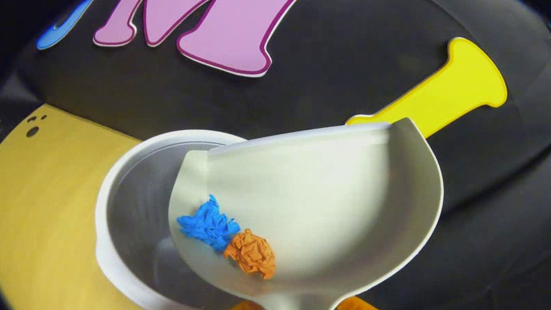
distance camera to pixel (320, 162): 169mm
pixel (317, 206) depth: 157mm
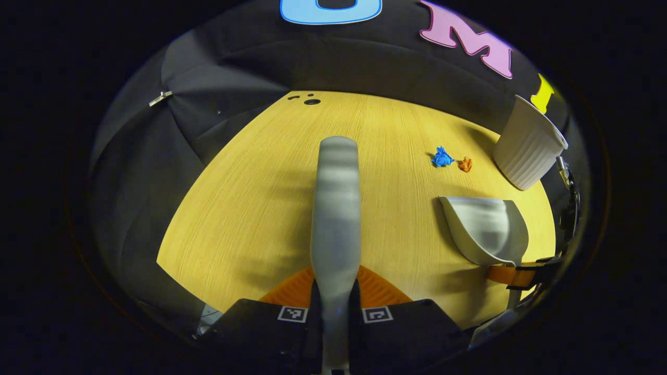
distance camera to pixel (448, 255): 183mm
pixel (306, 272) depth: 118mm
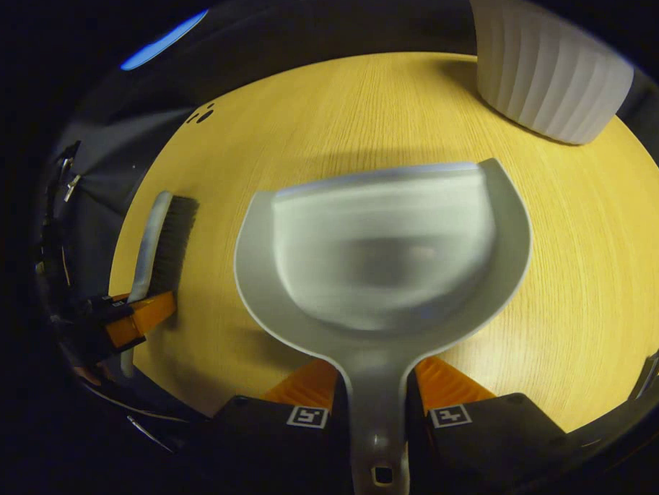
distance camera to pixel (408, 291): 143mm
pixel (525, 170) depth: 141mm
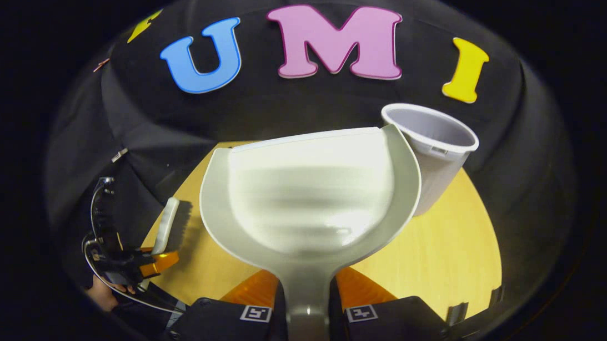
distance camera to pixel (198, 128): 677mm
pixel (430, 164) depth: 232mm
